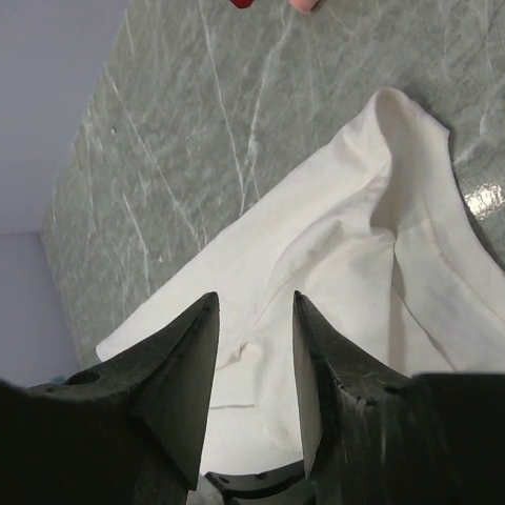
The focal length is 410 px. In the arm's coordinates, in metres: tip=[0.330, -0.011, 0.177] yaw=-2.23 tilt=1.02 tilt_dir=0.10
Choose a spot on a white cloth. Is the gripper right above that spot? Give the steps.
White cloth: at (364, 230)
Spot straight below the gripper: (458, 244)
Offset right in the image ~ -0.054 m
Offset up in the image ~ 0.005 m
Image right, in the arm's axes = (cos(yaw), sin(yaw)) = (cos(-2.23), sin(-2.23)) = (-0.612, -0.790)
Image up, in the arm's axes = (-sin(yaw), cos(yaw)) = (0.790, -0.612)
Move = offset right * image right + offset up * image up = -0.054 * (-0.612, -0.790) + 0.005 * (0.790, -0.612) = (0.037, 0.040) m
New position = tip + move = (0.330, -0.011) + (0.037, 0.040) = (0.367, 0.029) m
Distance to move = sqrt(0.037**2 + 0.040**2) = 0.054 m
Lined up (within 0.02 m)? 0.054 >= 0.02, so no
